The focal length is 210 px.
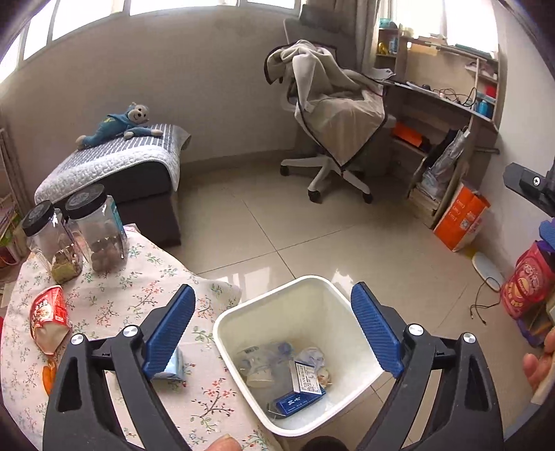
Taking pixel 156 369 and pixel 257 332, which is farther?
pixel 257 332

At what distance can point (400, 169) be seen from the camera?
139.6 cm

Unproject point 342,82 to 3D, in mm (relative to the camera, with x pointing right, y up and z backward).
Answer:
(320, 684, -783)

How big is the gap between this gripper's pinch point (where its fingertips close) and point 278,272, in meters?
0.590

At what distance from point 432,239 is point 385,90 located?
2.655 feet

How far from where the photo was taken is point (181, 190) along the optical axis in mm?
1072

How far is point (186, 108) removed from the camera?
0.952 metres

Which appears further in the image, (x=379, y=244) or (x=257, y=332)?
(x=379, y=244)

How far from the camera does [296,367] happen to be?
0.391m

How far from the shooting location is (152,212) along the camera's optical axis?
2.030 ft

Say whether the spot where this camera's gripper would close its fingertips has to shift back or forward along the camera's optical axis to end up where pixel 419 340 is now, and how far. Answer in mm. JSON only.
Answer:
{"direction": "back", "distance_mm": 72}

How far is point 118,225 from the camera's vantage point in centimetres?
34.6

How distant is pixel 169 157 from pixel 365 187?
951 millimetres

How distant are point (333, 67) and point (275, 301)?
946 millimetres

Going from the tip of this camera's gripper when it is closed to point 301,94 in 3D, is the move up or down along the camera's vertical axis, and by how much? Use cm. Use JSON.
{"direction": "up", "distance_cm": 55.8}

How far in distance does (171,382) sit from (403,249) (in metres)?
0.957

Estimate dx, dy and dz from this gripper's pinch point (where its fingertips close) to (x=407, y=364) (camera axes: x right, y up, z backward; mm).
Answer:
(46, -11, 79)

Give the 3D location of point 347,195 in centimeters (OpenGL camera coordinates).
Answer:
(40.9, 19.1, -113.3)

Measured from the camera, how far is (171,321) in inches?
3.23

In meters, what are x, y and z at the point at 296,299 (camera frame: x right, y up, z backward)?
(0.041, -0.125, -0.373)

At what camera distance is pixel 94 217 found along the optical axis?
0.274 metres

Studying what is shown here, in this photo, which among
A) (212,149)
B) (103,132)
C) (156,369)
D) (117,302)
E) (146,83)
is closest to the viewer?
(156,369)

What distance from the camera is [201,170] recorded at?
1218 millimetres

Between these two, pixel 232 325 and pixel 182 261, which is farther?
pixel 182 261

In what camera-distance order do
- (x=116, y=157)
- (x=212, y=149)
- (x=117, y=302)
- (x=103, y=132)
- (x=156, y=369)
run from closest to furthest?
(x=156, y=369) < (x=117, y=302) < (x=116, y=157) < (x=103, y=132) < (x=212, y=149)

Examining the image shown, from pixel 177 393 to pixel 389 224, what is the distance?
3.498ft

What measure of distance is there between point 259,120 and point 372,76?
82.3 centimetres
